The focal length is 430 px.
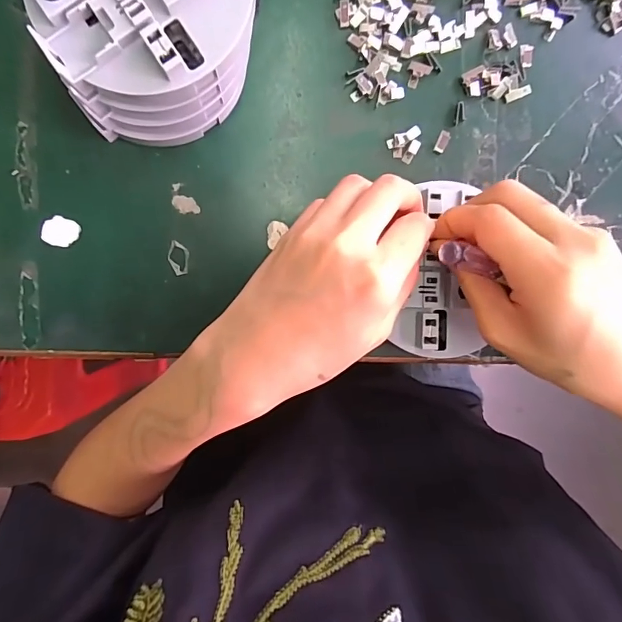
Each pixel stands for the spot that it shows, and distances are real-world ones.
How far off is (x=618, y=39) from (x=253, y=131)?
0.790 ft

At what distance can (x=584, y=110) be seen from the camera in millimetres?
282

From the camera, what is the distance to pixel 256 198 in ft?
0.85

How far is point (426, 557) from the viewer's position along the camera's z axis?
0.775ft

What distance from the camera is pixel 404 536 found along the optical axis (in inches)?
9.64

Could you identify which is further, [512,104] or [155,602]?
[512,104]

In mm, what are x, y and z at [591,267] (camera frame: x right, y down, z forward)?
(113, -20, 187)

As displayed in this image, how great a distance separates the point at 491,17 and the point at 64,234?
0.965ft

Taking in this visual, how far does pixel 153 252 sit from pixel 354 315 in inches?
5.26

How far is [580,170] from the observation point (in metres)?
0.28

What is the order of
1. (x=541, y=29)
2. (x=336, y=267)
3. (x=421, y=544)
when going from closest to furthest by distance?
(x=336, y=267) < (x=421, y=544) < (x=541, y=29)

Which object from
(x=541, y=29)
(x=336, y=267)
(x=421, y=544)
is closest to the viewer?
(x=336, y=267)

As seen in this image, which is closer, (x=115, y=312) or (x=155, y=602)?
(x=155, y=602)

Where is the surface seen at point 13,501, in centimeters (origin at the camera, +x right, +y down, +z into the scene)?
(-18.5, 11.6, 26.0)

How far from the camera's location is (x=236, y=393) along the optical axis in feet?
0.66

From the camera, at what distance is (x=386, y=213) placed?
7.92 inches

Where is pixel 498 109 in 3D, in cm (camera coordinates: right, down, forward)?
(11.6, -12.9, 27.3)

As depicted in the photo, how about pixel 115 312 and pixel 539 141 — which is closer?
pixel 115 312

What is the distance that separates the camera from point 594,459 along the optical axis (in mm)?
646

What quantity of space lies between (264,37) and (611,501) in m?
0.70

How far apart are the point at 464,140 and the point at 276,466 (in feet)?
0.75

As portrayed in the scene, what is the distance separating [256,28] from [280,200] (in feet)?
0.34

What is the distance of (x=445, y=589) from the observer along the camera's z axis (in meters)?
0.22
